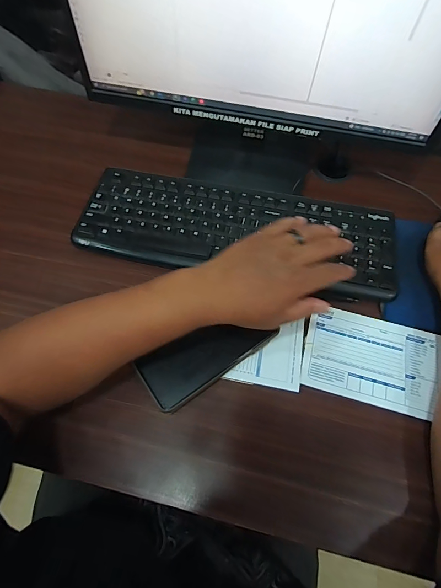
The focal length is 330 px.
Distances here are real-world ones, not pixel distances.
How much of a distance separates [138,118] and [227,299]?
45.5cm

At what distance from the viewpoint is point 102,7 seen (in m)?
0.405

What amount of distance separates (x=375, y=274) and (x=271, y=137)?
28.7cm

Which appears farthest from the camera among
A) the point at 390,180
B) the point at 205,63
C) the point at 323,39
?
the point at 390,180

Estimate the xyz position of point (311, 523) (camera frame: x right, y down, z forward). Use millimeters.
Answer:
(91, 230, 335)

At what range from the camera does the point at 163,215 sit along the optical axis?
47.6cm

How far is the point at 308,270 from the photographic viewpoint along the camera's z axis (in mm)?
324

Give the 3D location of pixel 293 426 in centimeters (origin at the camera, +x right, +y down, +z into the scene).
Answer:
(8.1, 14.6, 36.9)

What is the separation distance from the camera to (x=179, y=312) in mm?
305

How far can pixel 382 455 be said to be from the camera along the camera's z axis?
1.155 ft

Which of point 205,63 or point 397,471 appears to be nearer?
point 397,471

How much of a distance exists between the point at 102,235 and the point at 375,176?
0.436m

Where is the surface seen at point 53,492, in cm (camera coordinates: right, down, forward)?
(-16.7, 19.9, 33.4)

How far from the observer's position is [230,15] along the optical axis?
38.4 centimetres

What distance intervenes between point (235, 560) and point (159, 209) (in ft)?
1.372

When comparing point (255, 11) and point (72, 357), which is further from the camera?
point (255, 11)

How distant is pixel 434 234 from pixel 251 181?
267mm

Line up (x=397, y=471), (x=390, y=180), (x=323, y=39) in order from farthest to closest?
(x=390, y=180), (x=323, y=39), (x=397, y=471)

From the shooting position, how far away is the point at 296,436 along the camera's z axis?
1.200 ft

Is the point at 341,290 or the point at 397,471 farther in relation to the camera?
the point at 341,290

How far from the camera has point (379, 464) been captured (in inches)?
13.73

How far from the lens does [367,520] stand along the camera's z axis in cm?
32.6

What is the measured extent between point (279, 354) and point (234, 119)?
341 mm
